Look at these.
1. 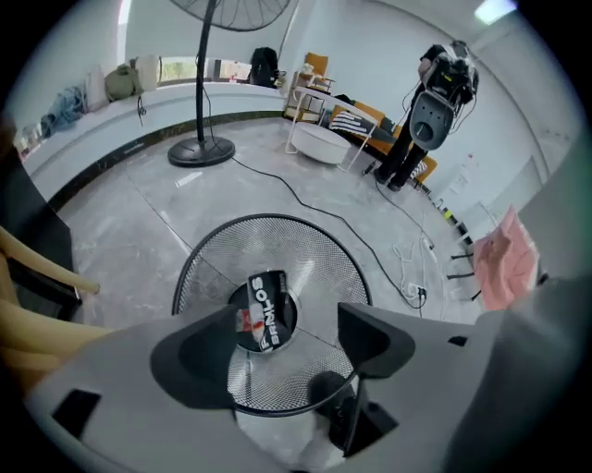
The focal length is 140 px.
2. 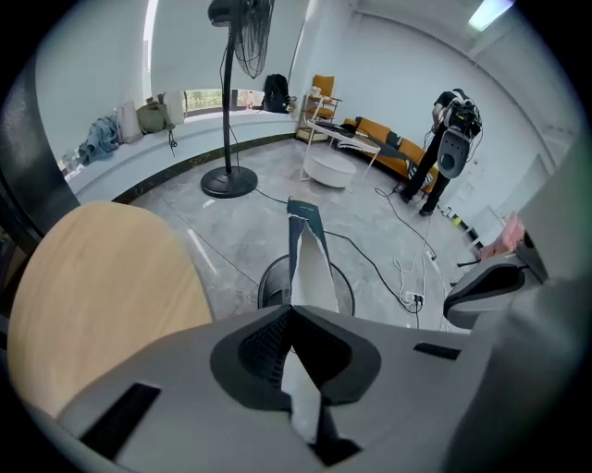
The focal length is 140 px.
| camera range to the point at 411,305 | 62 cm. |
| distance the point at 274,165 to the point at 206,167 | 61 cm. |
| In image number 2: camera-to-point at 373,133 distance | 190 cm. |
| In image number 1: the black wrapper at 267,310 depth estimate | 27 cm. |
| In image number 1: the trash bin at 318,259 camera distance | 24 cm. |
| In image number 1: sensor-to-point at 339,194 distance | 82 cm. |
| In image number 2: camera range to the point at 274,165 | 123 cm. |
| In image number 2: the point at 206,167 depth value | 103 cm. |
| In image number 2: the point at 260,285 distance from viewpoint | 30 cm. |
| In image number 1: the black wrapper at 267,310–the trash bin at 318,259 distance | 15 cm. |
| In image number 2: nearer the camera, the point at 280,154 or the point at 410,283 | The point at 410,283. |
